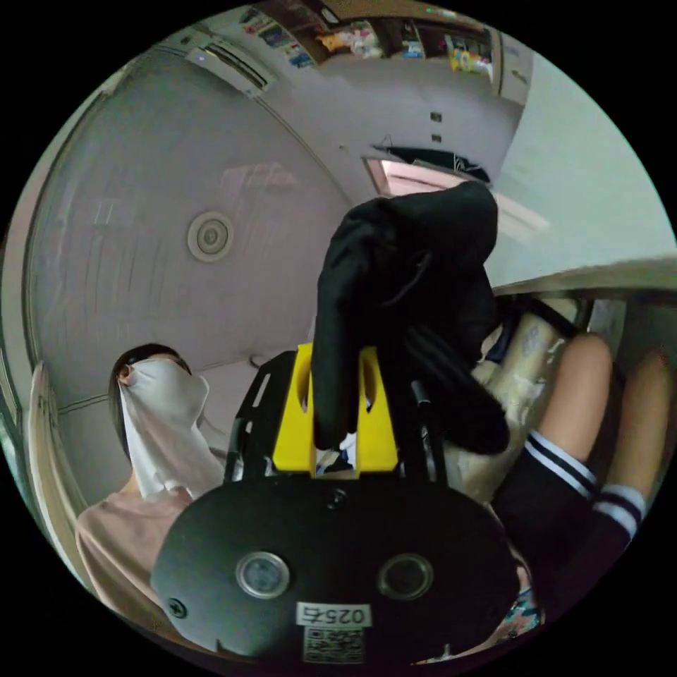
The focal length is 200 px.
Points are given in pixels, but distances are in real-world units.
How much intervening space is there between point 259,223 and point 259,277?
28.65 inches

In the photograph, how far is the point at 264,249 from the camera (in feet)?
7.438

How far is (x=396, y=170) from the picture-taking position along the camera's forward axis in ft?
6.791

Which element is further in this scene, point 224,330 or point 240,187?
point 224,330

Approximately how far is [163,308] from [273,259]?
1534mm

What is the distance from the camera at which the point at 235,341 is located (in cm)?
269.4

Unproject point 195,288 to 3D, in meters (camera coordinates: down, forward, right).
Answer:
(-0.610, 1.742, -1.561)

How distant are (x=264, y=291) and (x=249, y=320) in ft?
1.555

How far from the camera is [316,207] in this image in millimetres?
2537

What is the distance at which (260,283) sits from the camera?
2.525 m

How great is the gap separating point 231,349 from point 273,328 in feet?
2.754

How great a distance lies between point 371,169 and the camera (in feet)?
6.450

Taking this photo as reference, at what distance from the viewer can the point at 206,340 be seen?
7.284 feet

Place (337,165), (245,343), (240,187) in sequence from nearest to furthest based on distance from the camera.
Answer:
1. (240,187)
2. (337,165)
3. (245,343)

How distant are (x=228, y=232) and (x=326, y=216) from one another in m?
1.687

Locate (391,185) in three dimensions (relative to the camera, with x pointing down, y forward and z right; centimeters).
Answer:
(-240.6, 236.7, 75.9)

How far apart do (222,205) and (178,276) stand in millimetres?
828

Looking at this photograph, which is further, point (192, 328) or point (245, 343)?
point (245, 343)

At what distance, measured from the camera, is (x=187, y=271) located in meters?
1.556

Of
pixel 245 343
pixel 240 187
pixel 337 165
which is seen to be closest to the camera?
pixel 240 187

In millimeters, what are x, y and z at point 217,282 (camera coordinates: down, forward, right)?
(-717, 1955, -1420)

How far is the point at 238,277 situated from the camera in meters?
2.170
